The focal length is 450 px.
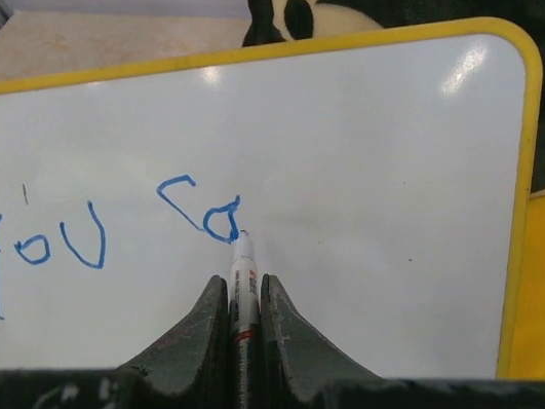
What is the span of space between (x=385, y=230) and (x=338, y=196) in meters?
0.03

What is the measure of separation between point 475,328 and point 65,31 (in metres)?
0.69

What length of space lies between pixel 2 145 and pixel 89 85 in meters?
0.06

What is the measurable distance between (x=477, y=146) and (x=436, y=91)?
0.099 feet

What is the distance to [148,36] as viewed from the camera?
631 mm

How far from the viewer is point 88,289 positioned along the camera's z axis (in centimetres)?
24.9

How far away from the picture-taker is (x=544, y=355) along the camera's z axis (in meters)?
0.29

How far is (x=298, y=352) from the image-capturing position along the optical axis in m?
0.08

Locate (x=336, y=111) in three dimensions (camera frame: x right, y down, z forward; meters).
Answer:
(0.027, -0.040, 0.196)

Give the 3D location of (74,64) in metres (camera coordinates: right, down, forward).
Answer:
(-0.281, -0.198, 0.628)

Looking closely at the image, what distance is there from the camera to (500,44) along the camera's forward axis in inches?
7.04

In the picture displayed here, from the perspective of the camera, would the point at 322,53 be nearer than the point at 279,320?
No

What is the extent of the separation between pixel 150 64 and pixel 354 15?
14.3 cm

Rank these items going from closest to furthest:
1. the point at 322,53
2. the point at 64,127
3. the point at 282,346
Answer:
the point at 282,346 < the point at 322,53 < the point at 64,127

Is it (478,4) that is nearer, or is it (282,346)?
(282,346)

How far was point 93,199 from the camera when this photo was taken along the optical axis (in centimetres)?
22.6

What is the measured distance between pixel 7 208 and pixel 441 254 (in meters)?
0.23

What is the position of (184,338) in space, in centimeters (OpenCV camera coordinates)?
(-1.8, 2.7, 8.7)

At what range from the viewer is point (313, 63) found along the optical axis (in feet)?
0.62

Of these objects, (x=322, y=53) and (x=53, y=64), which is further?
(x=53, y=64)

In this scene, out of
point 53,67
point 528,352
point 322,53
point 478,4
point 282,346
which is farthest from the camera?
point 53,67

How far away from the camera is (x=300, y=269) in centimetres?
22.8

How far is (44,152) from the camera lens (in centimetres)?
22.0
